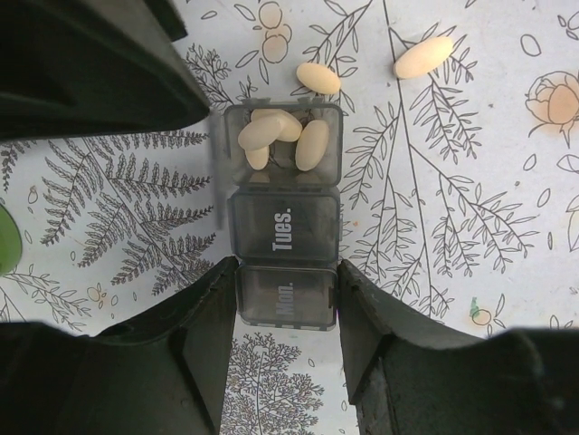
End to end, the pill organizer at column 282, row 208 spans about 8.4cm.
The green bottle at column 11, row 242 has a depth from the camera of 16.2cm.
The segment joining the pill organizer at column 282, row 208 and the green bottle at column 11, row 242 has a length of 13.4cm.
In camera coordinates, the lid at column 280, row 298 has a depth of 13.5cm.
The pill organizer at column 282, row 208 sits 12.1cm from the camera.
